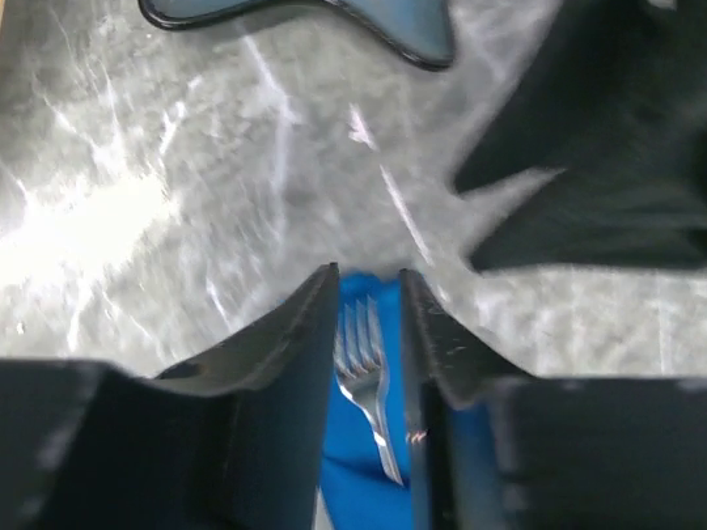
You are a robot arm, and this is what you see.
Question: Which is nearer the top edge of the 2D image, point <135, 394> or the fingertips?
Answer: the fingertips

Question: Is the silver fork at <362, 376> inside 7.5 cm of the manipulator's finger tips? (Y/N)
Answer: N

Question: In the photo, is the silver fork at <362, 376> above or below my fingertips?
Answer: below

